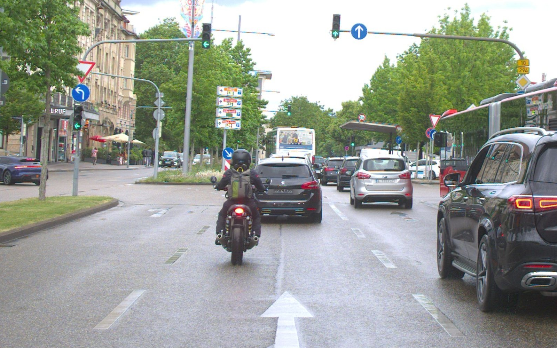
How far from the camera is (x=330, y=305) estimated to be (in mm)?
12244

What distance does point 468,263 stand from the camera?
1411 centimetres

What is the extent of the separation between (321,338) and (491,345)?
4.71 feet

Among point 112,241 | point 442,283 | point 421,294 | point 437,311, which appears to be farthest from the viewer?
point 112,241

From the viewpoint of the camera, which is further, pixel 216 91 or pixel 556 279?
pixel 216 91

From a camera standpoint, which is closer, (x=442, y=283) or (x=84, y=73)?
(x=442, y=283)

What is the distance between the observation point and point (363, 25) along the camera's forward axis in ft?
136

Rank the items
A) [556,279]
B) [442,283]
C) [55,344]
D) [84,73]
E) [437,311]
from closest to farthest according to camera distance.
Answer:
[55,344], [556,279], [437,311], [442,283], [84,73]

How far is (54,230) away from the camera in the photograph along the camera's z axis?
2273cm

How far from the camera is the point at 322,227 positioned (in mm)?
25581

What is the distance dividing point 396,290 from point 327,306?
1.79 m

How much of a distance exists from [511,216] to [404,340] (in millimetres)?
1756

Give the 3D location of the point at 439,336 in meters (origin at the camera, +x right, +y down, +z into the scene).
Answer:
(1.39, 1.40, 10.31)

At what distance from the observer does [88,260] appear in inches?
668

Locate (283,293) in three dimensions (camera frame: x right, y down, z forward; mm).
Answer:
(61, 1344, 13430)

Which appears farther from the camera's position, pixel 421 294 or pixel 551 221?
pixel 421 294

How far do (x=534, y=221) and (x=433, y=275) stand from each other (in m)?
4.96

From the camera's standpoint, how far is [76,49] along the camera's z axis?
3284 cm

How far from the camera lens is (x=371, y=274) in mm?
15458

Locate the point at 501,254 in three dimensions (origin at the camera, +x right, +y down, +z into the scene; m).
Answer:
(2.05, 0.74, 10.95)

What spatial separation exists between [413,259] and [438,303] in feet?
16.8

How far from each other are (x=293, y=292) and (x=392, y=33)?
29244mm

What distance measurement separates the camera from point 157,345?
9.68 meters
